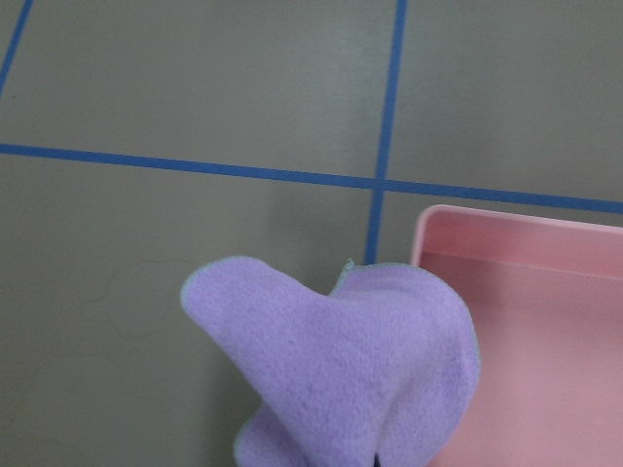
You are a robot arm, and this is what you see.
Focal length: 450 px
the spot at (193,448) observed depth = 372mm
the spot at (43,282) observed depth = 413mm
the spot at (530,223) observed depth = 286mm
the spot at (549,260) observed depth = 357mm
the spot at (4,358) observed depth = 400mm
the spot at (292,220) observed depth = 409mm
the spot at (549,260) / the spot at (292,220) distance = 215mm
